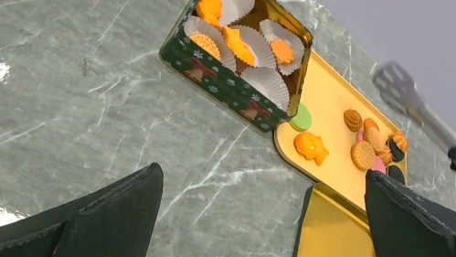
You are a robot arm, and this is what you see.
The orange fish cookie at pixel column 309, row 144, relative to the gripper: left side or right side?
right
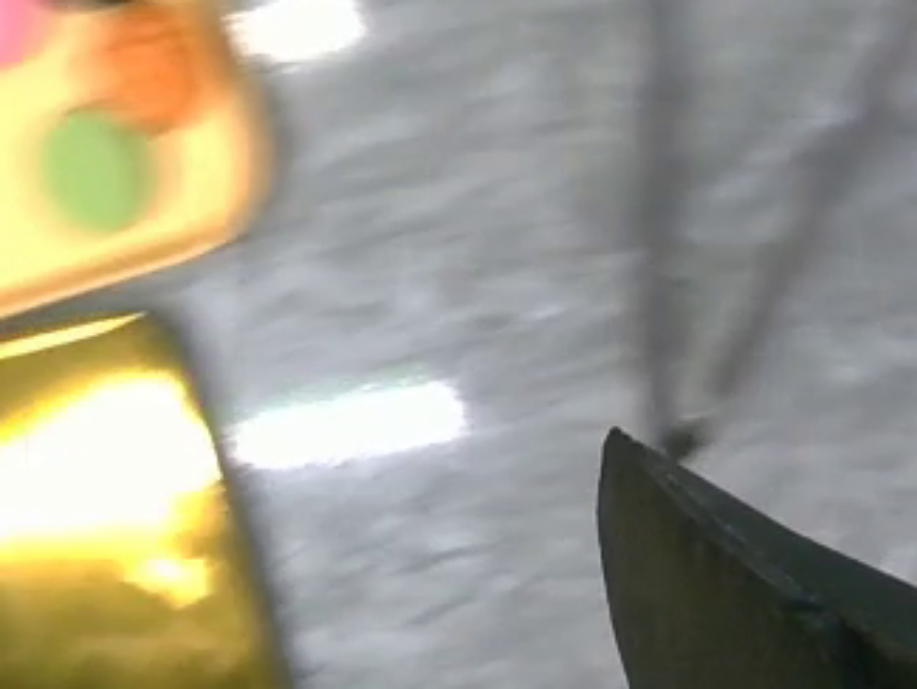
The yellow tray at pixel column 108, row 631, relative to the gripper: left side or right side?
left
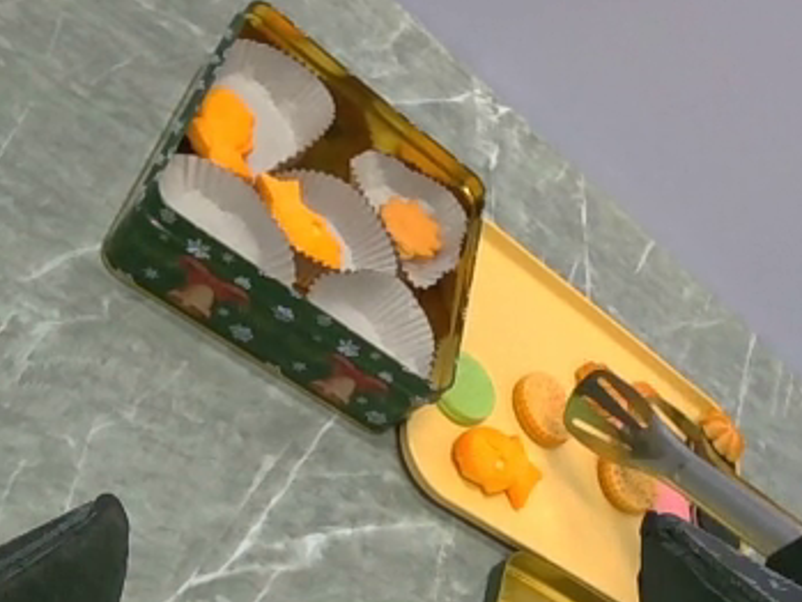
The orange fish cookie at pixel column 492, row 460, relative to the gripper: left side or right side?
right
